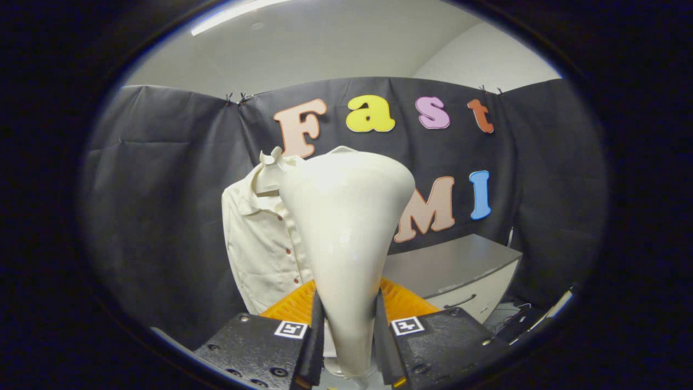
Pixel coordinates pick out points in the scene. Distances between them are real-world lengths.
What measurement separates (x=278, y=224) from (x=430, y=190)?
0.664 m

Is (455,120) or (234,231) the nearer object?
(234,231)

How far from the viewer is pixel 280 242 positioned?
36.0 cm

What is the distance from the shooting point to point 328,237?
100 mm

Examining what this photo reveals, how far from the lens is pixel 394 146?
73.8 centimetres

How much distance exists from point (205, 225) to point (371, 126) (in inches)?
32.20

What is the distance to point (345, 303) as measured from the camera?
3.46 inches

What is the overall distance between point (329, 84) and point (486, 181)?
101.2 centimetres

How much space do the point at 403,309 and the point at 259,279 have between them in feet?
1.386

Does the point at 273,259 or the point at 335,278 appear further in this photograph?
the point at 273,259

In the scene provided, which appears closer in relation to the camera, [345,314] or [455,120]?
[345,314]

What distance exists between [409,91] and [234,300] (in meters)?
1.316

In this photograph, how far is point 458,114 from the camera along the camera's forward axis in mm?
706

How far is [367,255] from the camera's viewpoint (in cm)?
9.6

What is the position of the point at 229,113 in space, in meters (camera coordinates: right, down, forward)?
(-0.590, -0.471, 0.639)

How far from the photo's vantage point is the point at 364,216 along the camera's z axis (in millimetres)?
102

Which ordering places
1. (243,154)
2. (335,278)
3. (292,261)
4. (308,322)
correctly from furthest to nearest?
(243,154), (292,261), (335,278), (308,322)

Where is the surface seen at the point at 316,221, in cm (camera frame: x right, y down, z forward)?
(-1.8, 1.8, 10.5)

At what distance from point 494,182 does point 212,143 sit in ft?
4.640

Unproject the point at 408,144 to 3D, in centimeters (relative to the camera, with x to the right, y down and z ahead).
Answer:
(28.1, -26.4, 73.6)

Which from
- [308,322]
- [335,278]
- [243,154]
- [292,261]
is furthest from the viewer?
[243,154]

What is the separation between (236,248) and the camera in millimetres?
371

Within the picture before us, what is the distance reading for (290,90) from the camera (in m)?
0.722
